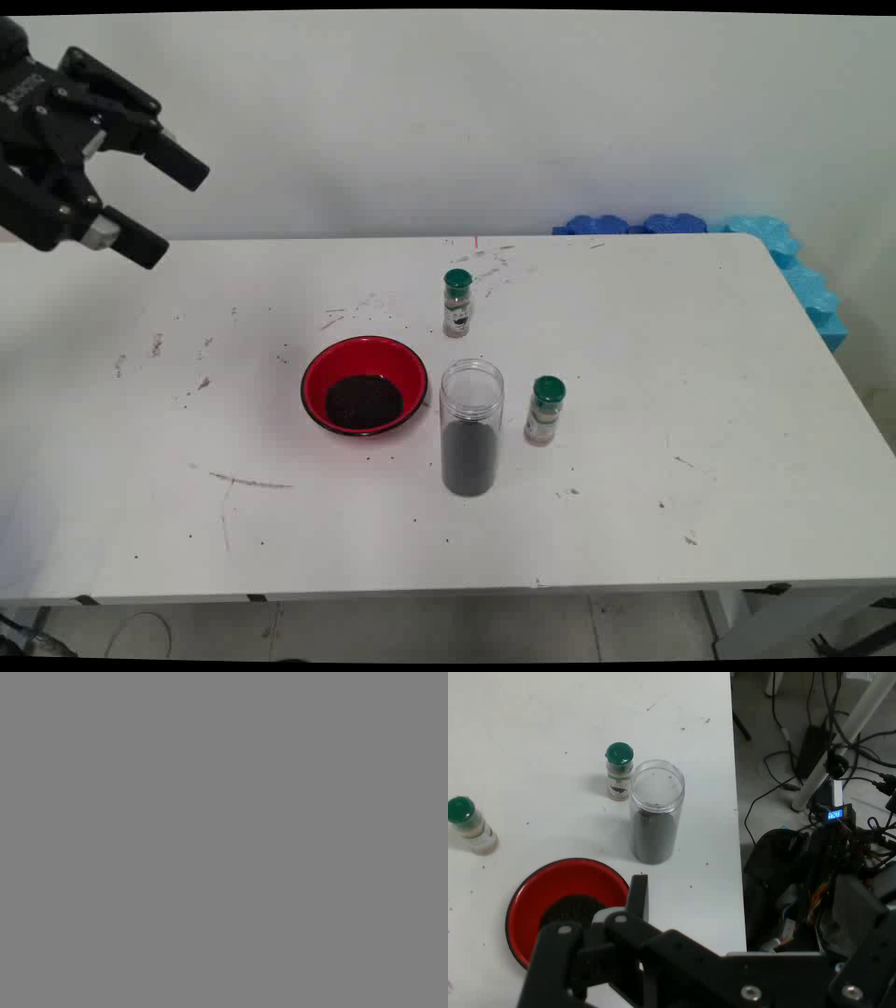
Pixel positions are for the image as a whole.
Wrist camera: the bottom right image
more distant: the surface at (x=563, y=705) or the small blue display seen at (x=837, y=813)	the small blue display seen at (x=837, y=813)
sensor-to-surface at (x=781, y=725) distance	144 cm
the surface at (x=658, y=834) distance to camera	53 cm
more distant of the surface at (x=541, y=894) / the surface at (x=474, y=740)	the surface at (x=474, y=740)
depth to the surface at (x=471, y=960)	55 cm
